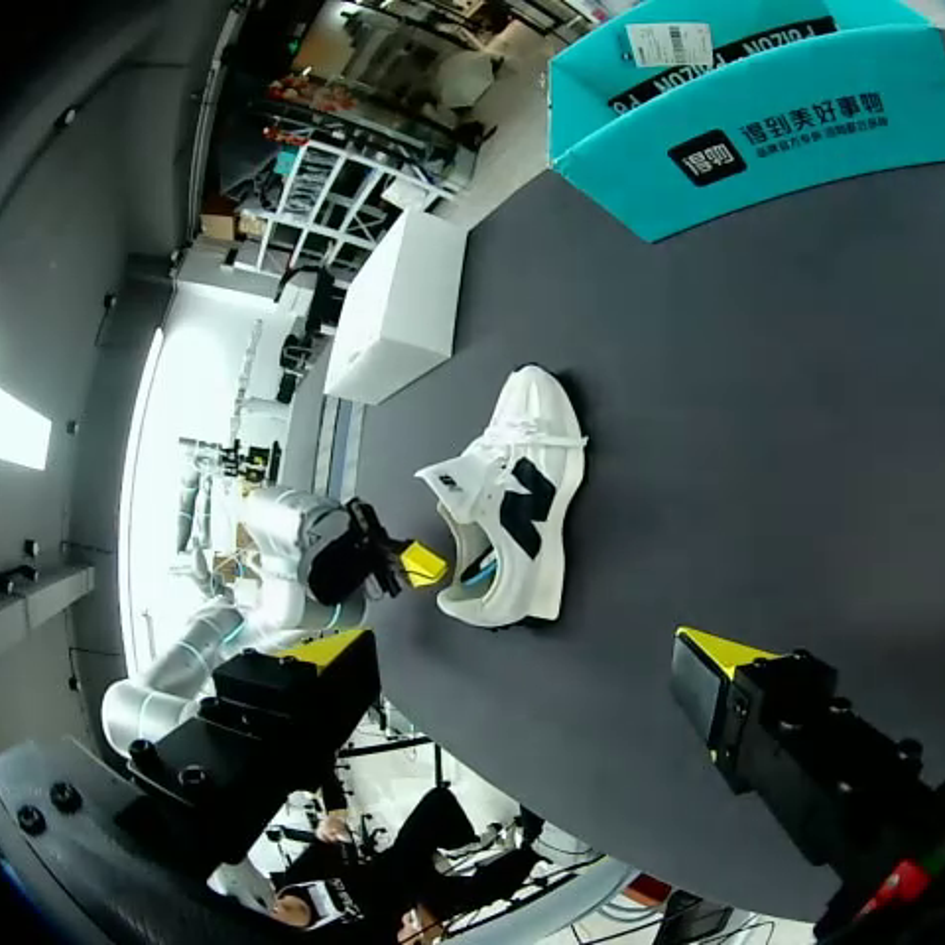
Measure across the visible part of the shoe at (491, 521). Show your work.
Real size: about 27.5 cm
Opposite edges: (473, 622), (518, 370)
Apparent size = sqrt((518 - 473)^2 + (622 - 370)^2) = 256 px
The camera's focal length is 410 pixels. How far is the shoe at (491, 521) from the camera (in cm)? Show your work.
Distance = focal length * real size / apparent size = 410 * 27.5 / 256 = 44.0 cm
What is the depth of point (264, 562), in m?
0.506
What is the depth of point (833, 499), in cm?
24.2
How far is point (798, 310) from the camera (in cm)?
26.8
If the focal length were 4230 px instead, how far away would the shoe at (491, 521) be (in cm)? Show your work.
Distance = focal length * real size / apparent size = 4230 * 27.5 / 256 = 454.4 cm
